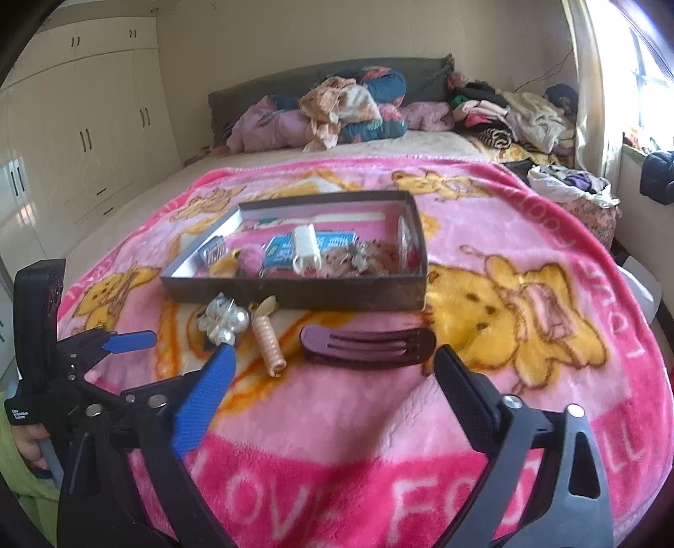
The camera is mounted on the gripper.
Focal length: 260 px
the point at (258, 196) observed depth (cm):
58
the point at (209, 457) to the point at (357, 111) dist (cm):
131
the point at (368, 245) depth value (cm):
28
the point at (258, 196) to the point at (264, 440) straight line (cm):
54
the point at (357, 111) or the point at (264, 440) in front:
point at (264, 440)
